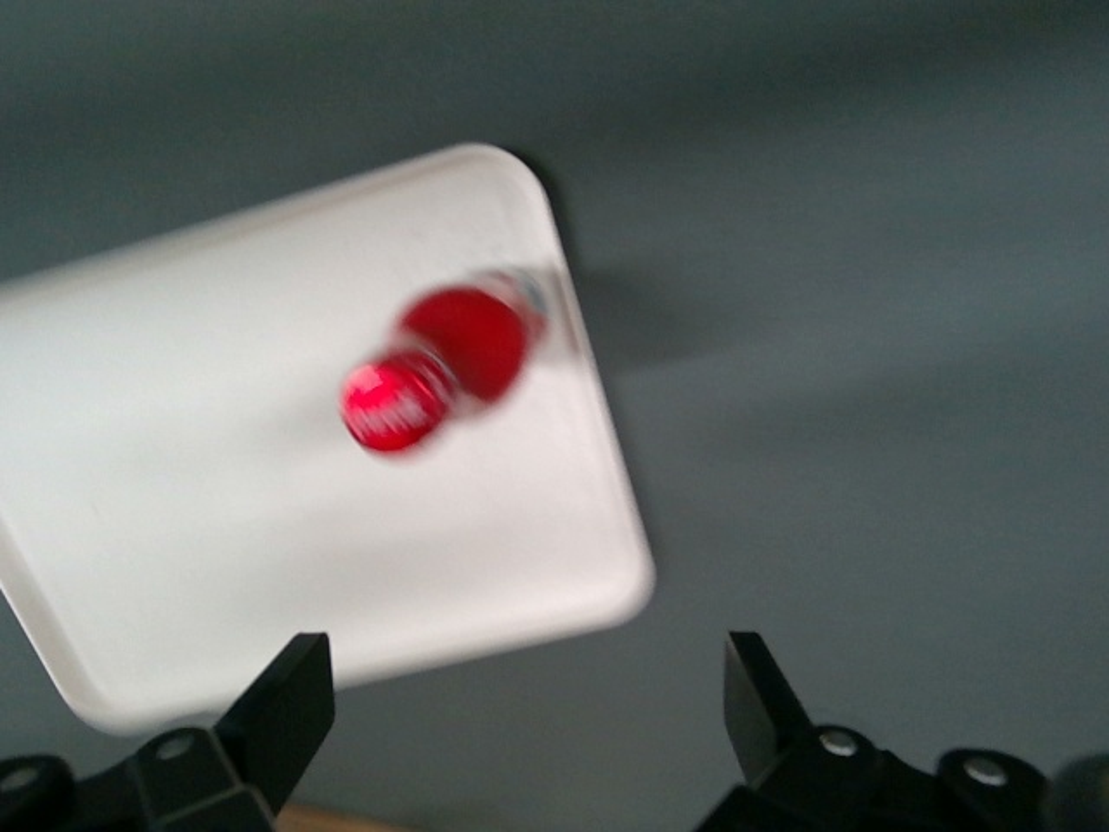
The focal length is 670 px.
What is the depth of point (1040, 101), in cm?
30.8
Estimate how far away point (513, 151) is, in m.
0.323
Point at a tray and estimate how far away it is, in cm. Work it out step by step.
Position in the image: (210, 520)
Edge pixels: (223, 219), (357, 681)
Span in the image = sqrt((357 - 223)**2 + (681 - 219)**2) = 481 px
Actual span ~ 27.6 cm
Depth = focal length * actual span / span in the image = 670 * 27.6 / 481 = 38.4 cm
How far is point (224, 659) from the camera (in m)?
0.408
